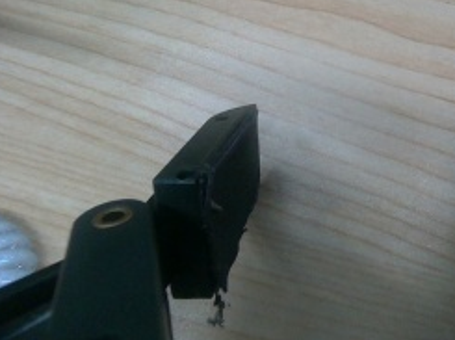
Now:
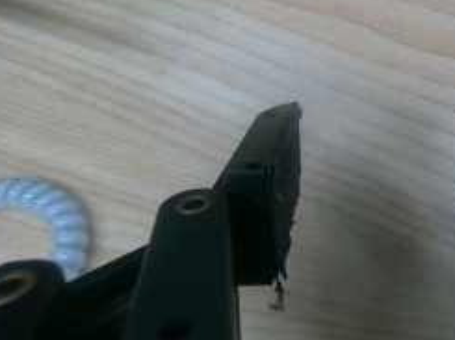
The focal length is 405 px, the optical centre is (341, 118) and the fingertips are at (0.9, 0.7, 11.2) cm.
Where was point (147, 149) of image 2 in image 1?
[116, 169]
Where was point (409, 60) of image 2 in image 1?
[420, 57]
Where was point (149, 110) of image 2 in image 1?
[120, 125]
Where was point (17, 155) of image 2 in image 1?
out of view
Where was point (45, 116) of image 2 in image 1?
[1, 136]
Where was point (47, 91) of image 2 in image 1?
[6, 109]
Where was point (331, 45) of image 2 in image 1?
[329, 45]
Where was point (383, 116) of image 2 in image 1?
[391, 119]
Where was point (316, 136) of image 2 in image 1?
[312, 146]
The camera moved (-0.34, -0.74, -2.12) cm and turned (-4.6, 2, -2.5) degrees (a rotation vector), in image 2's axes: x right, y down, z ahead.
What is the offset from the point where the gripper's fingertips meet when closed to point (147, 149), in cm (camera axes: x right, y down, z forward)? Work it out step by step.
Match in image 1: (116, 169)
Lens distortion: small
Corrected for the turn = (116, 169) rotated by (4.6, -2, 2.5) degrees = (97, 127)
Parallax in x = 97 − 147 = -50 px
Pixels from centre = 97 − 341 = -244 px
Depth = (focal length × move right − pixels from centre × move ahead) / parallax = (405 × (-0.34) − (-244) × (-2.12)) / (-50) = (-137.7 − 517.28) / (-50) = -654.98 / (-50) = 13.1 cm
Right of the camera = (x − centre x) × depth / focal length = (147 − 341) × 13.1 / 405 = -6.3 cm
Down from the camera = (y − centre y) × depth / focal length = (149 − 118) × 13.1 / 405 = 1.0 cm
Offset = (right, down, depth) − fingertips = (-6.3, 1.0, 13.1) − (0.9, 0.7, 11.2) = (-7.2, 0.3, 1.9) cm
Between the fingers? no
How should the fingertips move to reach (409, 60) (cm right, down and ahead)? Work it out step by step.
Match in image 1: (420, 57)
Lens distortion: small
Corrected for the turn = (420, 57) rotated by (4.6, -2, 2.5) degrees = (410, 27)
Parallax in y = 27 − 60 = -33 px
Pixels from centre = 27 − 118 = -91 px
Depth = (focal length × move down − pixels from centre × move ahead) / parallax = (405 × (-0.74) − (-91) × (-2.12)) / (-33) = (-299.7 − 192.92) / (-33) = -492.62 / (-33) = 14.9 cm
Right of the camera = (x − centre x) × depth / focal length = (409 − 341) × 14.9 / 405 = 2.5 cm
Down from the camera = (y − centre y) × depth / focal length = (60 − 118) × 14.9 / 405 = -2.1 cm
Offset = (right, down, depth) − fingertips = (2.5, -2.1, 14.9) − (0.9, 0.7, 11.2) = (1.6, -2.8, 3.7) cm
Between the fingers? no
